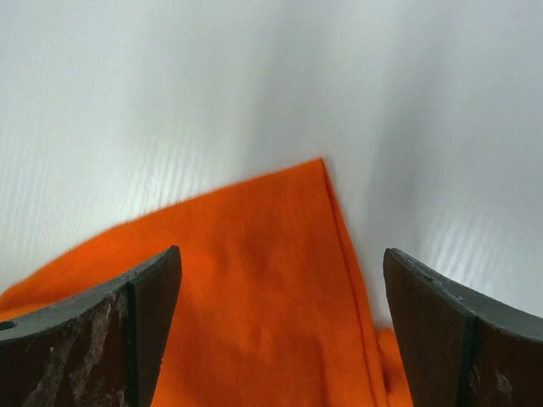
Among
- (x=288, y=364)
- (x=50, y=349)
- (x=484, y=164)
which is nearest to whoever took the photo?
(x=50, y=349)

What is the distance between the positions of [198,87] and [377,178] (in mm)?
96

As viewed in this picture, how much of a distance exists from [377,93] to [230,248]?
100 millimetres

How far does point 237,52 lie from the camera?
0.174 metres

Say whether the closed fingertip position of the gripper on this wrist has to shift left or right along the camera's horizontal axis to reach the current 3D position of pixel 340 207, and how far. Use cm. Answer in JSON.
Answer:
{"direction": "right", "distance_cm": 2.8}

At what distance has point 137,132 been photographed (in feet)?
0.624

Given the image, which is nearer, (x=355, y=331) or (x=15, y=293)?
(x=355, y=331)

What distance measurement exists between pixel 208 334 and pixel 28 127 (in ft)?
0.488

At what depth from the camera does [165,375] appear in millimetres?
188

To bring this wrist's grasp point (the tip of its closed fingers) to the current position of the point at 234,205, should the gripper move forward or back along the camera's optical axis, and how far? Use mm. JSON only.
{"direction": "forward", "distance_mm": 32}

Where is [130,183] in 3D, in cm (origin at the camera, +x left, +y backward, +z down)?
(7.3, -19.4, -1.0)

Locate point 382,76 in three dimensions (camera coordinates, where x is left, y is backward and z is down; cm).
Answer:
(-4.9, -15.9, -5.6)

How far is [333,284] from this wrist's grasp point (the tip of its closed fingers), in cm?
3.7

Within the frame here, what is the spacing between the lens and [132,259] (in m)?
0.196

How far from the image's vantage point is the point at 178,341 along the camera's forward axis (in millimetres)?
190

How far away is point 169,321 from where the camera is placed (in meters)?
0.137

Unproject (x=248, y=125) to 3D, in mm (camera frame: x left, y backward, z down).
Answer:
(11, -176, -37)

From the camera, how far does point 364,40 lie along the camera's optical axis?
0.160 m

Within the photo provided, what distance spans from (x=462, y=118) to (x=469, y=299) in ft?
0.305

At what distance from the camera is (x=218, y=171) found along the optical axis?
0.596 feet

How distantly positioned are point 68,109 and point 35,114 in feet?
0.069

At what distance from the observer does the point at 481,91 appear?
15.0 cm

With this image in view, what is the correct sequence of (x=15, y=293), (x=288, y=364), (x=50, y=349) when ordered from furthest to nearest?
1. (x=15, y=293)
2. (x=288, y=364)
3. (x=50, y=349)

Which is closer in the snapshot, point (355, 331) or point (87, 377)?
point (87, 377)

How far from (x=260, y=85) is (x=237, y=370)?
0.141 m

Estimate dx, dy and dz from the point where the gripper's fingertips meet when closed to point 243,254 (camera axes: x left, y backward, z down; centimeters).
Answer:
(1.8, -3.2, 0.4)

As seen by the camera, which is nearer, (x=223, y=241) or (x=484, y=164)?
(x=484, y=164)
